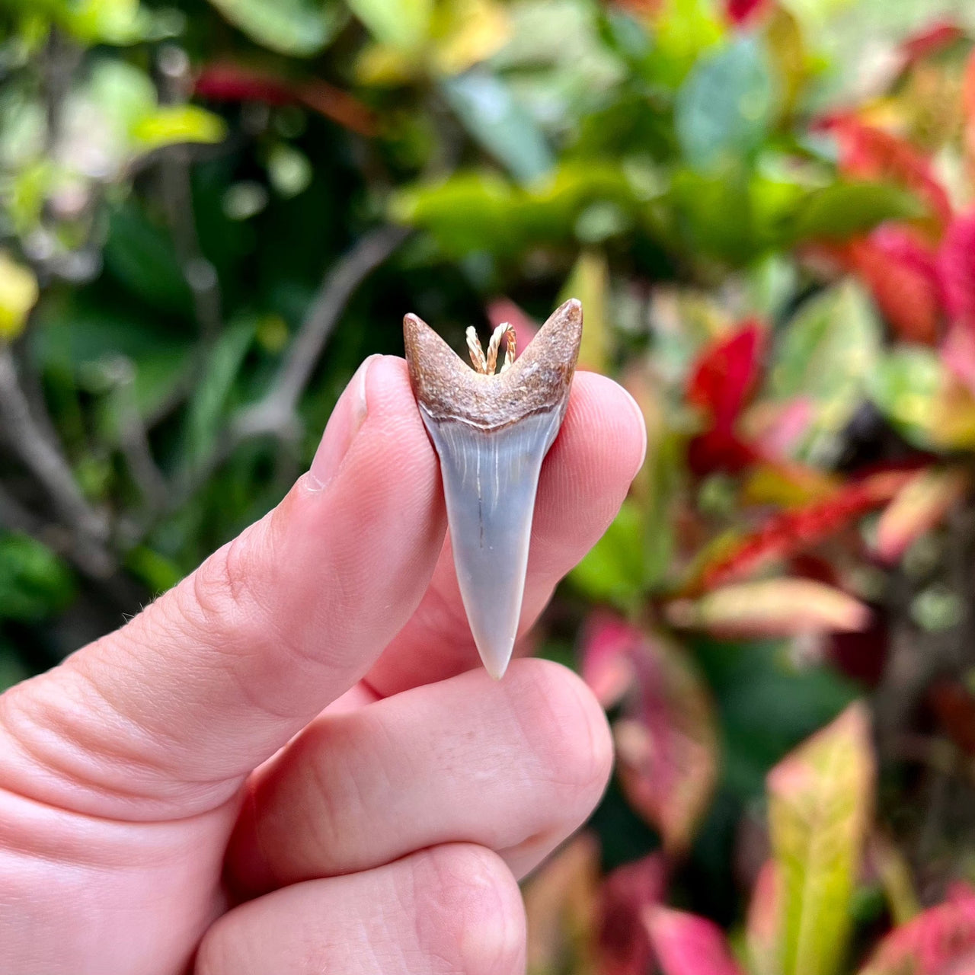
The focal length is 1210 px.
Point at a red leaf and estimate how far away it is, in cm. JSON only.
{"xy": [668, 743], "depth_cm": 27.3}
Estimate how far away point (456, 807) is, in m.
0.22
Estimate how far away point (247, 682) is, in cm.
18.5
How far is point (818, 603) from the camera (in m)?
0.27
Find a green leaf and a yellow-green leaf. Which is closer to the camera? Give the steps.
Green leaf: pixel (510, 209), depth ≈ 30.2 cm
Yellow-green leaf: pixel (772, 610), depth ≈ 27.1 cm
Depths: 27.1 < 30.2
Answer: yellow-green leaf
